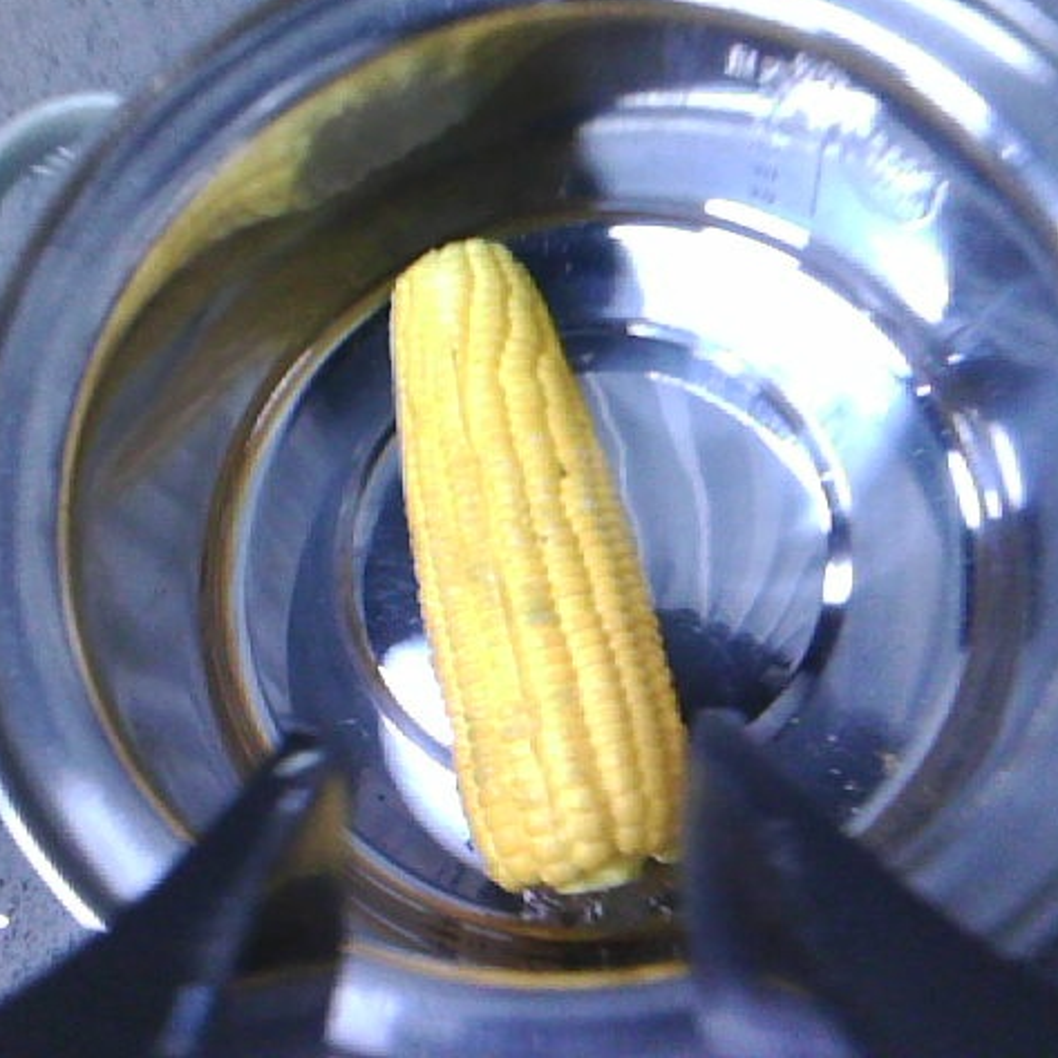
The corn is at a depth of 219 millimeters.
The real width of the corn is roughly 48 millimeters.
